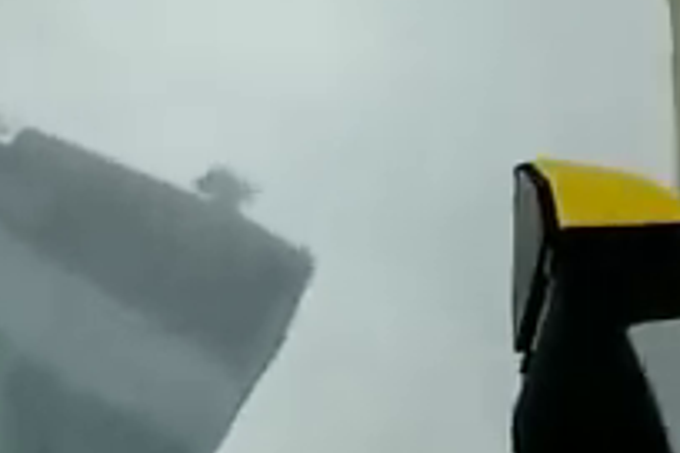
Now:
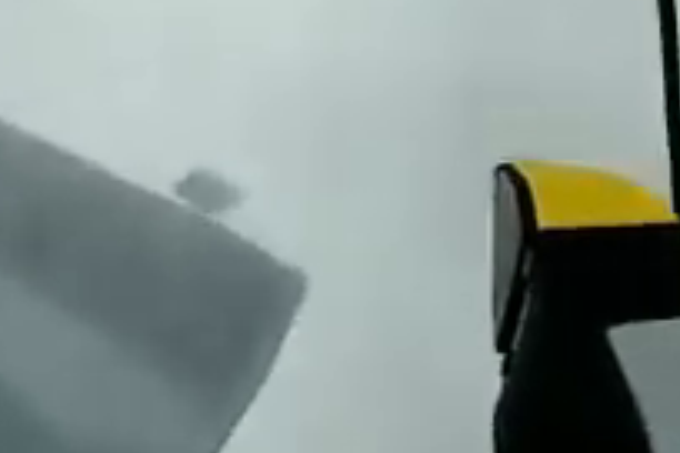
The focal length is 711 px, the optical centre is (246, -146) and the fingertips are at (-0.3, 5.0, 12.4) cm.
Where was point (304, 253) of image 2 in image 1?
[312, 237]
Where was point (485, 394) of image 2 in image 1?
[502, 390]
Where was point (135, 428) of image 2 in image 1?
[156, 403]
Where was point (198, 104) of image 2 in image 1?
[218, 116]
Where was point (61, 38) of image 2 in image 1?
[90, 58]
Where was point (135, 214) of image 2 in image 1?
[159, 208]
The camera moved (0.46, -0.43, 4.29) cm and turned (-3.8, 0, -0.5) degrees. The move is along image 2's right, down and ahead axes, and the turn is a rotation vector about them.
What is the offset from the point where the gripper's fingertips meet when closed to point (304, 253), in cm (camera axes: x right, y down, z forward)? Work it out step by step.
Match in image 1: (312, 237)
Lens distortion: noticeable, but triangulation still works here
Without the rotation = (312, 237) rotated by (3.8, 0, 0.5) degrees = (307, 179)
Shift in y = 179 − 253 = -74 px
Pixels from centre = 179 − (-146) = 325 px
Depth = (focal length × move down − pixels from centre × move ahead) ÷ shift = (711 × (-0.43) − 325 × 4.29) ÷ (-74) = (-305.73 − 1394.25) ÷ (-74) = -1699.98 ÷ (-74) = 23.0 cm
Right of the camera ≈ 2.2 cm
Down from the camera ≈ 14.6 cm
From the fingertips = (right, down, depth) − fingertips = (2.2, 14.6, 23.0) − (-0.3, 5.0, 12.4) = (2.5, 9.6, 10.6) cm
Between the fingers? no
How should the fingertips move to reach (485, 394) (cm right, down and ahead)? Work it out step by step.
Match in image 1: (502, 390)
Lens distortion: too large to triangulate
Depth by eye ≈ 17.6 cm
Right of the camera ≈ 8.0 cm
Down from the camera ≈ 18.1 cm
From the fingertips = (right, down, depth) − fingertips = (8.0, 18.1, 17.6) − (-0.3, 5.0, 12.4) = (8.3, 13.1, 5.2) cm
Between the fingers? no
